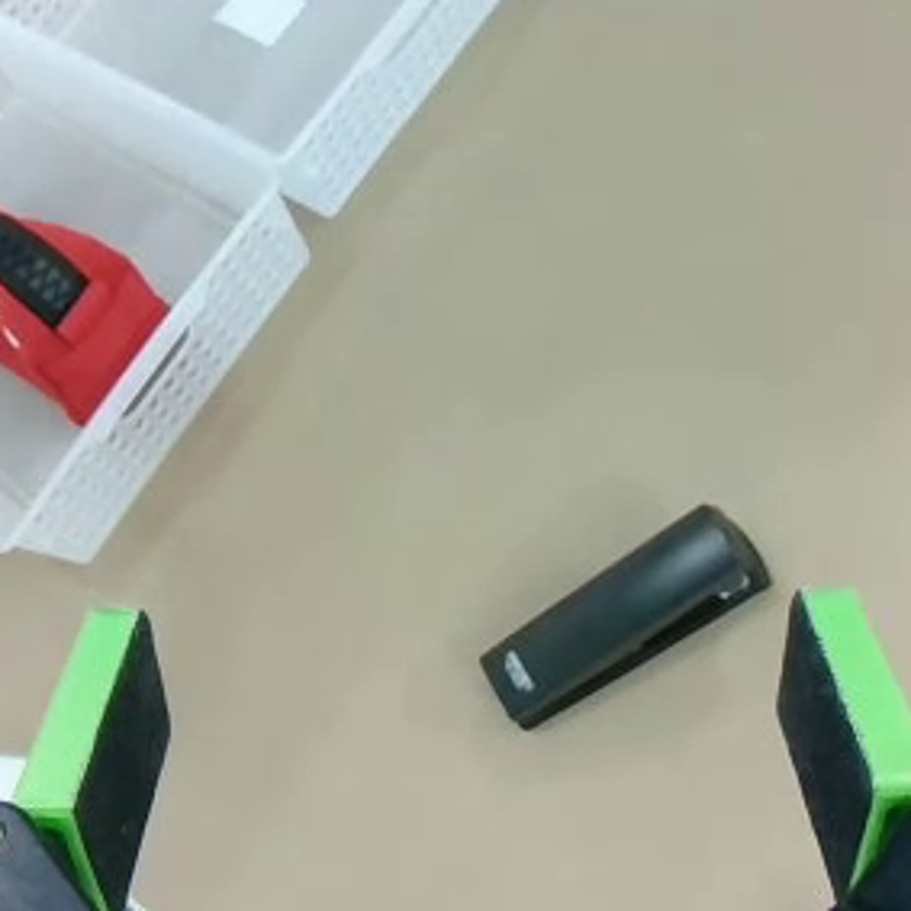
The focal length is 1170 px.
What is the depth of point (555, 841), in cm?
44.1
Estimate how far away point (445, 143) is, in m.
0.601
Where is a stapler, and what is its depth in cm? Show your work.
Pixel: (622, 616)
Opposite edges: (496, 698), (746, 539)
Apparent size = √((746 − 496)² + (698 − 539)²) = 296 px
Actual size ≈ 11.5 cm
Depth = focal length × actual size / apparent size = 1170 × 11.5 / 296 = 45.5 cm
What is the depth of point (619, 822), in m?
0.438
